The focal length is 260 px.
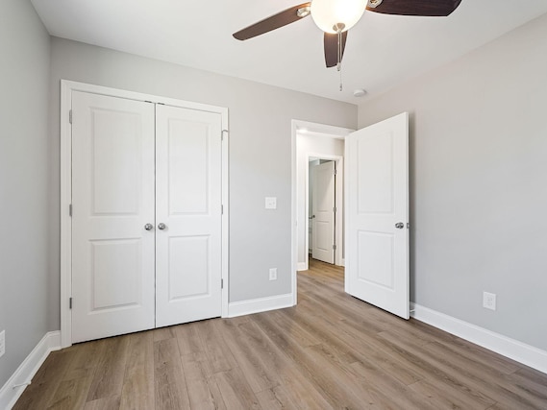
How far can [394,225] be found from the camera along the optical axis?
2662 mm

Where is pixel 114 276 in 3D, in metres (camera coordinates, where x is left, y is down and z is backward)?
(1.33, 0.60, -2.16)

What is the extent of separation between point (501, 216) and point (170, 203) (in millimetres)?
2708

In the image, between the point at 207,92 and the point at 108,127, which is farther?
the point at 207,92

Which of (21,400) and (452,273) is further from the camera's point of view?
(452,273)

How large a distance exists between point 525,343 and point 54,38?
416 cm

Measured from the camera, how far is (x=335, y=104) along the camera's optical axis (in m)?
3.19

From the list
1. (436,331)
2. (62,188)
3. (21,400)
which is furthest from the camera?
(436,331)

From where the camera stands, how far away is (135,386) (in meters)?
1.57

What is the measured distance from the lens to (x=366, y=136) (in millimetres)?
3007

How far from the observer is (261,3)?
1676mm

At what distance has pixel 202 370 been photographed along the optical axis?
5.72ft

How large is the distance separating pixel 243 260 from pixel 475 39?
2.71 meters

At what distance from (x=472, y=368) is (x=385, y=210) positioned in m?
1.45

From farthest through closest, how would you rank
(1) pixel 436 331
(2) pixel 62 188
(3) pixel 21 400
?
(1) pixel 436 331 → (2) pixel 62 188 → (3) pixel 21 400

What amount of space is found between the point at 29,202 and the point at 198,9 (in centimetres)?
168

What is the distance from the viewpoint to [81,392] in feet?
4.98

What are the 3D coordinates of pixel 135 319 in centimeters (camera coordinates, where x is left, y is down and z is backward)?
(119, 98, -222)

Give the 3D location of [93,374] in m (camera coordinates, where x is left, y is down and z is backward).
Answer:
(1.17, 1.10, -1.67)

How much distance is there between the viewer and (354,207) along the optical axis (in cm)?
317

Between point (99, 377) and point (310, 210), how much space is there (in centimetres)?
472

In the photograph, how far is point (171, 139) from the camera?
7.73 feet

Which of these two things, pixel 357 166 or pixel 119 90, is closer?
pixel 119 90
